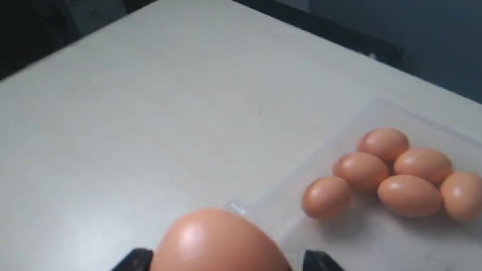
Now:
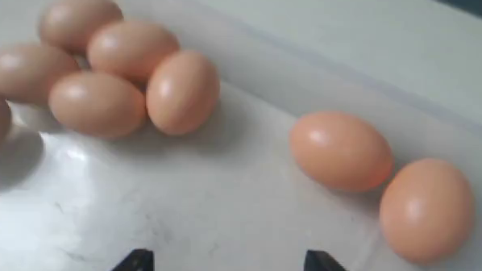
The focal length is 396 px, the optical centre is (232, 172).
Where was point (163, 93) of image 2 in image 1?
[456, 194]
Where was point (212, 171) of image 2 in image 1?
[480, 246]
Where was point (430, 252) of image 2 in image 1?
out of view
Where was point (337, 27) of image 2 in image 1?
out of view
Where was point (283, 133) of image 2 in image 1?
out of view
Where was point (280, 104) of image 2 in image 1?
out of view
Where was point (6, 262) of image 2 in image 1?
out of view
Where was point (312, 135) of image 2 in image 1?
out of view
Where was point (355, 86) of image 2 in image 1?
out of view
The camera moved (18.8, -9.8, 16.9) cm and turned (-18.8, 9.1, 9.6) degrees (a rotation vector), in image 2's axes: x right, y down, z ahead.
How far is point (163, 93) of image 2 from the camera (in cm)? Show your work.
Match in image 1: (456, 194)
Lens distortion: small
With the camera's turn undone = (456, 194) rotated by (18.8, -9.1, -9.6) degrees = (378, 32)
Parallax in x = 378 - 163 = 215 px
Pixels from centre = 378 - 232 = 146 px
Depth = (focal length · move right - pixels from centre · move ahead) / parallax = (396 · 18.8 - 146 · 16.9) / 215 = (7444.8 - 2467.4) / 215 = 4977.4 / 215 = 23.2 cm
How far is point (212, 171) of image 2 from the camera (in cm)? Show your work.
Match in image 1: (480, 246)
Lens distortion: small
With the camera's turn undone = (480, 246) rotated by (18.8, -9.1, -9.6) degrees = (399, 80)
Parallax in x = 399 - 212 = 187 px
Pixels from centre = 399 - 232 = 167 px
Depth = (focal length · move right - pixels from centre · move ahead) / parallax = (396 · 18.8 - 167 · 16.9) / 187 = (7444.8 - 2822.3) / 187 = 4622.5 / 187 = 24.7 cm
